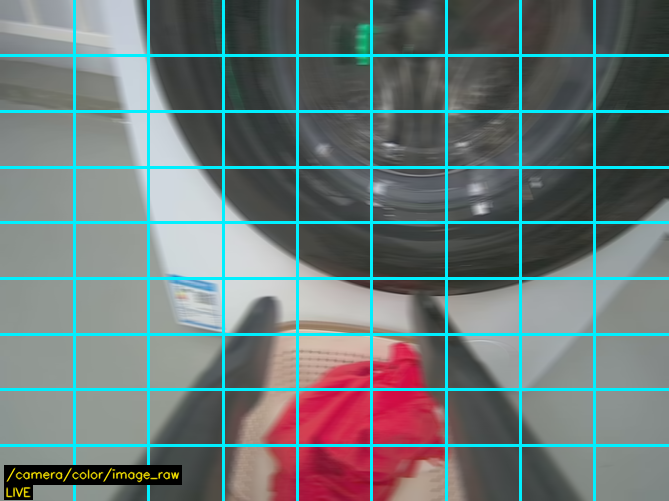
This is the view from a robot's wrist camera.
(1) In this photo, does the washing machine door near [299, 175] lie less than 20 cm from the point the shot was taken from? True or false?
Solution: False
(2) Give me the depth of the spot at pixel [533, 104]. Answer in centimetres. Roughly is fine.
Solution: 28 cm
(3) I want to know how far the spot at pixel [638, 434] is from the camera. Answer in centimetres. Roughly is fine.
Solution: 49 cm
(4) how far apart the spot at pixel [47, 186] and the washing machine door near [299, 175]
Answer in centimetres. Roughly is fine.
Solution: 78 cm
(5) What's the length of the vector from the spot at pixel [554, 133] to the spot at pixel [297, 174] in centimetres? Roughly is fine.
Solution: 24 cm
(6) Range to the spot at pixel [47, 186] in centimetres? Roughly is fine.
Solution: 79 cm
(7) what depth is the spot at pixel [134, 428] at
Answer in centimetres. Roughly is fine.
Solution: 44 cm
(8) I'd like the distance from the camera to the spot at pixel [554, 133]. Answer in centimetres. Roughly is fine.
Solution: 28 cm
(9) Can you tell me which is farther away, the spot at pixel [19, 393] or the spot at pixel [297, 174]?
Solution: The spot at pixel [19, 393]
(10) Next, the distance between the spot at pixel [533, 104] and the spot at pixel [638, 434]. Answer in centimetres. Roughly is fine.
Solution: 55 cm
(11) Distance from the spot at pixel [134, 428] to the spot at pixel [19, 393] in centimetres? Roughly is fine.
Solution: 17 cm
